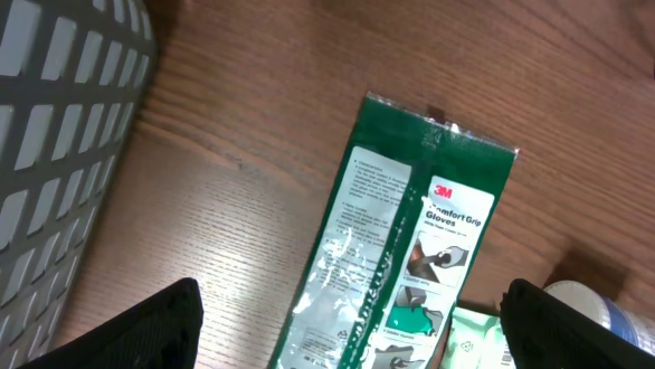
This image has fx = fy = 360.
<question>Along the line the hand is pointing, how far ahead of the fingertips does the can lie in centimetres?</question>
<answer>13.2 centimetres</answer>
<question>What lateral and vertical jog brings the TCP onto the line toward the can in centimetres?</question>
<answer>Right 22.5 centimetres; down 16.6 centimetres</answer>
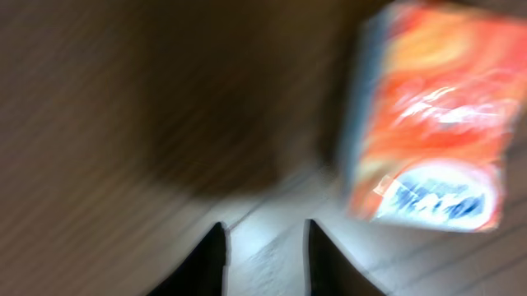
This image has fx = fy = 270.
<question>Along the line the hand is pointing, how far ahead of the fingertips does the orange Kimberly-Clark tissue pack lie in centimetres?</question>
<answer>1.7 centimetres</answer>
<question>What lateral and vertical jog brings the TCP onto the line toward the orange Kimberly-Clark tissue pack in centimetres?</question>
<answer>Right 5.9 centimetres; up 5.1 centimetres</answer>
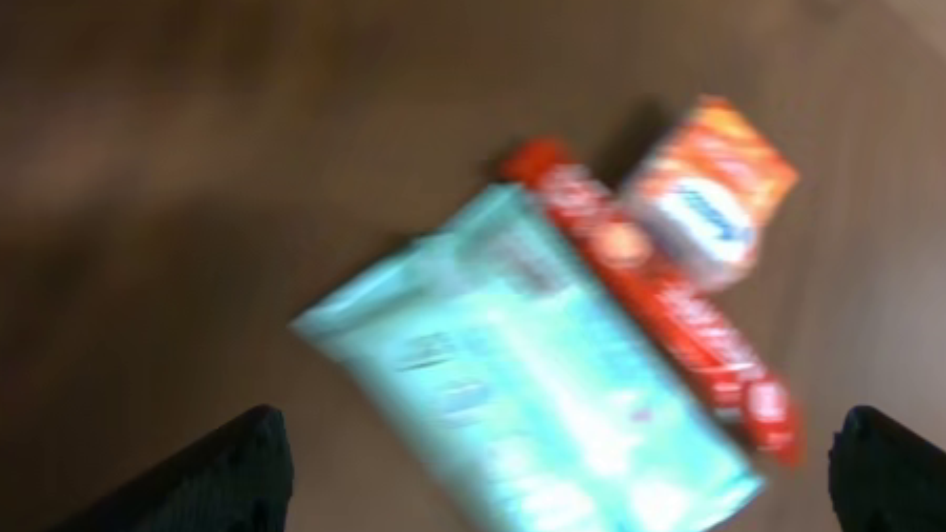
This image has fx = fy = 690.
<question>Along the line the hand is pointing, how far ahead of the fingertips does the packet seen at (684, 320) lie in centimetres?</question>
<answer>14.1 centimetres</answer>
